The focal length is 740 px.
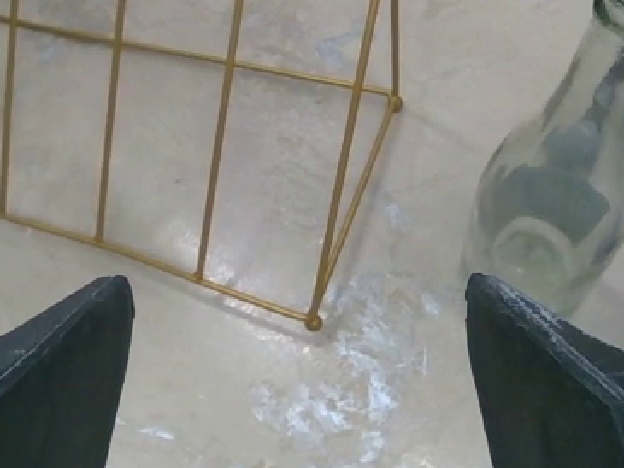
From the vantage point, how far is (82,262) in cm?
56.2

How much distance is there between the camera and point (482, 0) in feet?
2.03

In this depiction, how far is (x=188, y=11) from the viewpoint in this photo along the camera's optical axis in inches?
25.55

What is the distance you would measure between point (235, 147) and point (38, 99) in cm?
18.4

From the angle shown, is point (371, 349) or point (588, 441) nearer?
point (588, 441)

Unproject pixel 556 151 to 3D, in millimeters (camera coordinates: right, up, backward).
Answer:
(108, 37, -327)

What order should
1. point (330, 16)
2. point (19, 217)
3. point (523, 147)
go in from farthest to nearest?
point (330, 16) > point (19, 217) > point (523, 147)

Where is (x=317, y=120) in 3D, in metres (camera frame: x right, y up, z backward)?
(0.004, 0.091, -0.590)

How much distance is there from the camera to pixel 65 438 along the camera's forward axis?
11.5 centimetres

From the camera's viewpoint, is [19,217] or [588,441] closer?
[588,441]

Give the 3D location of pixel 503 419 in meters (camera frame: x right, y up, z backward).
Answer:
(0.029, -0.028, -0.114)

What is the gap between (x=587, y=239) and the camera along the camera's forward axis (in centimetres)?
36.7

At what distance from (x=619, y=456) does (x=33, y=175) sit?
23.20 inches

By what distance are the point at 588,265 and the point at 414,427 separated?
169mm

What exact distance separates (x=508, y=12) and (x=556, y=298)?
0.29 m

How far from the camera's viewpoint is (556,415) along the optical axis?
0.280 feet

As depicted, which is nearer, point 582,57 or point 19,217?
point 582,57

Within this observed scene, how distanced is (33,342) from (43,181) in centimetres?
52.0

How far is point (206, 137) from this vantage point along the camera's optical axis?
59.5 centimetres

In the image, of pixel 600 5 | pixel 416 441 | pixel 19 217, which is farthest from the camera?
pixel 19 217

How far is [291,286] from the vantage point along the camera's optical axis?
537 millimetres

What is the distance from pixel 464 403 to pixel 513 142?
204 mm

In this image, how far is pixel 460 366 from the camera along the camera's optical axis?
1.646ft
